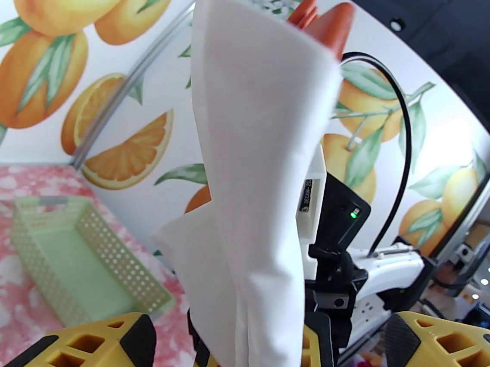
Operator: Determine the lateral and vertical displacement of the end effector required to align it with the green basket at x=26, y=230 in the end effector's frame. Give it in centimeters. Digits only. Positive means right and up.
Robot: [-36.0, -12.0]
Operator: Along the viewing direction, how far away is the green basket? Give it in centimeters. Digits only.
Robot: 31.9
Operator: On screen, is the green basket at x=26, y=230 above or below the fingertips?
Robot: above
